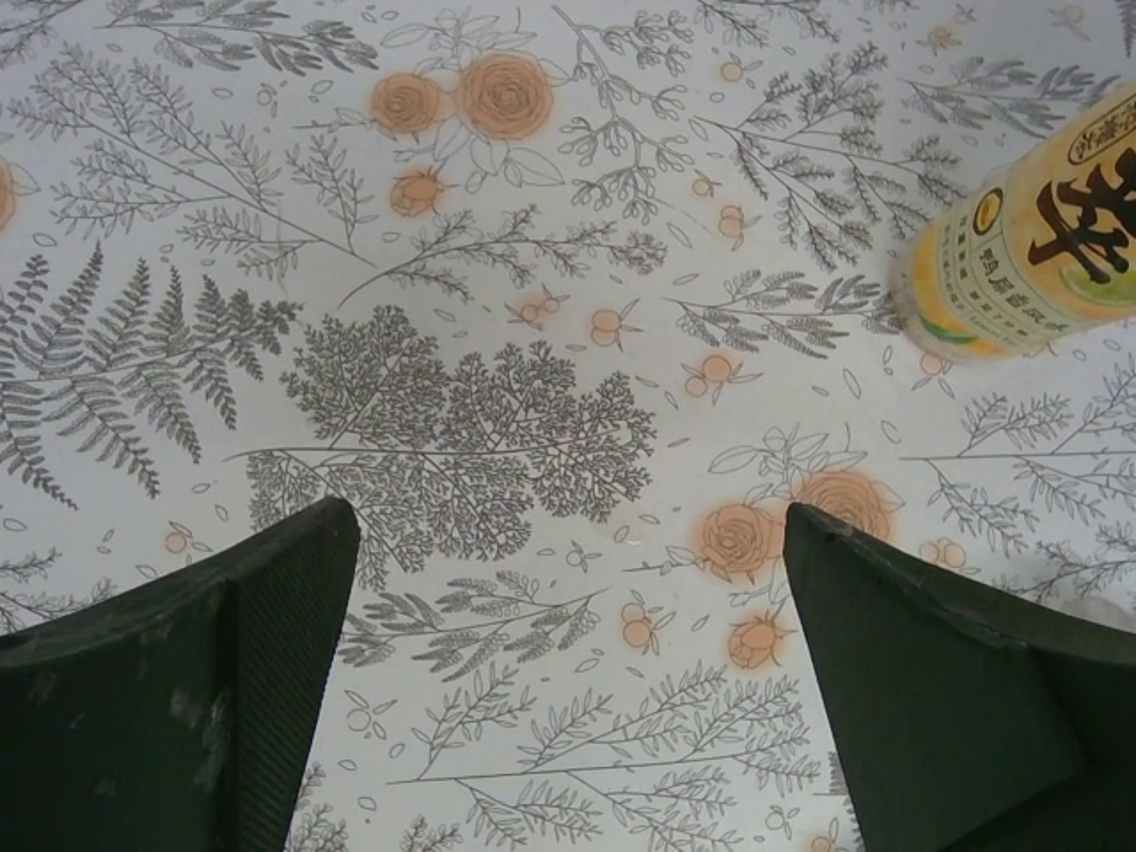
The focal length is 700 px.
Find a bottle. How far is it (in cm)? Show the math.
Pixel: (1026, 265)
Opposite edges: (997, 173), (1098, 323)
Apparent size = sqrt((1098 - 997)^2 + (323 - 173)^2) = 181 px
Actual size ≈ 5.8 cm
Distance from the camera = focal length * actual size / apparent size = 700 * 5.8 / 181 = 22.4 cm
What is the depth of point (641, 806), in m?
0.26
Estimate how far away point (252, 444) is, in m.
0.26
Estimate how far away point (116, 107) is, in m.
0.28
